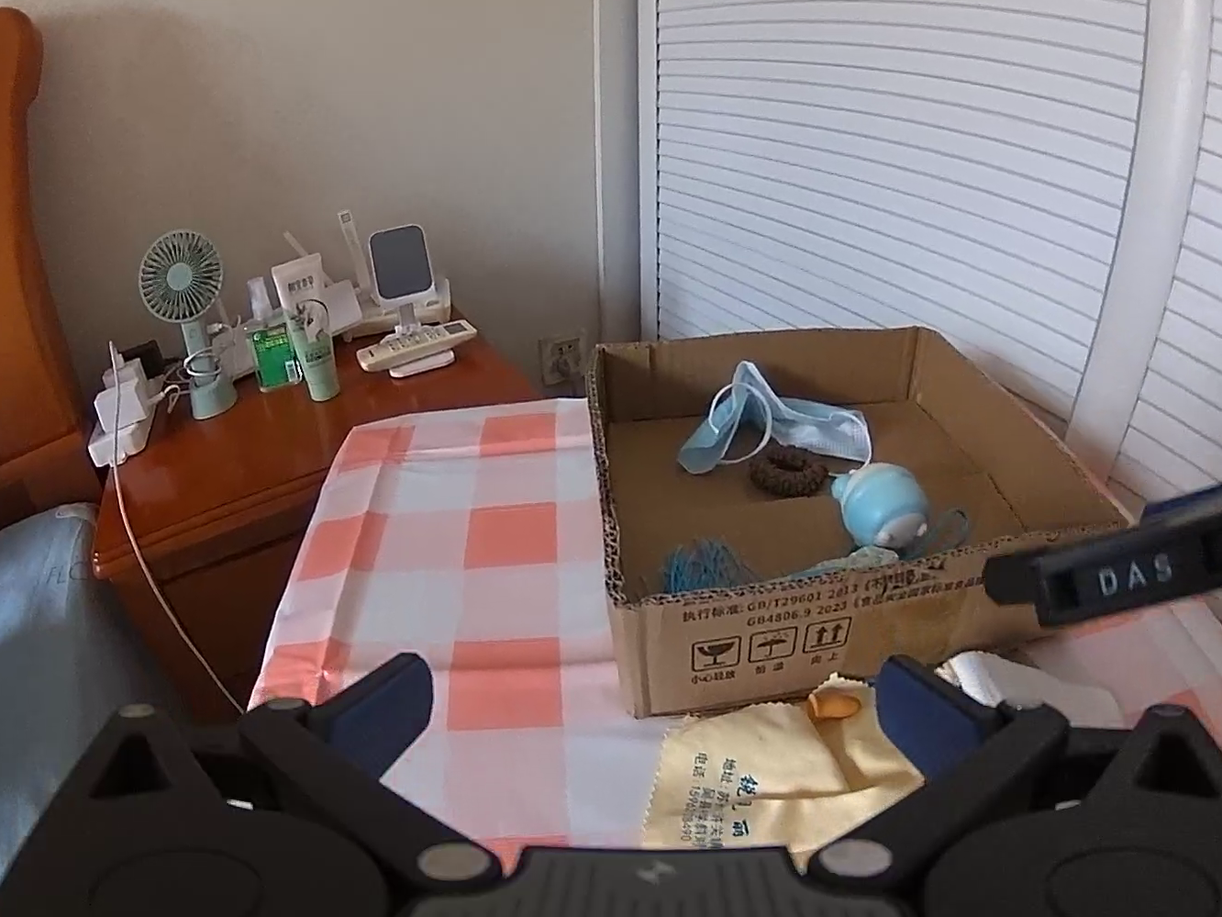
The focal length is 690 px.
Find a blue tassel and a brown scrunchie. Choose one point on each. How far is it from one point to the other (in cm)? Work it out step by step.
Blue tassel: at (705, 569), depth ≈ 34.7 cm
Brown scrunchie: at (783, 470), depth ≈ 40.5 cm
Offset in the image plane ≈ 7.3 cm
Depth offset = 40.5 - 34.7 = 5.8 cm
Straight-line distance = sqrt(offset in the image plane^2 + depth offset^2) = sqrt(7.3^2 + 5.8^2) = 9.3 cm
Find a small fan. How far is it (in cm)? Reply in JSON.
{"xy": [180, 286], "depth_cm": 58.4}
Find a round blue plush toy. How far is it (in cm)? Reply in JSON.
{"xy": [879, 505], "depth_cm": 33.6}
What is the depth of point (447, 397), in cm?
66.0
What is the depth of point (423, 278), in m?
0.696
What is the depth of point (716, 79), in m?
0.763
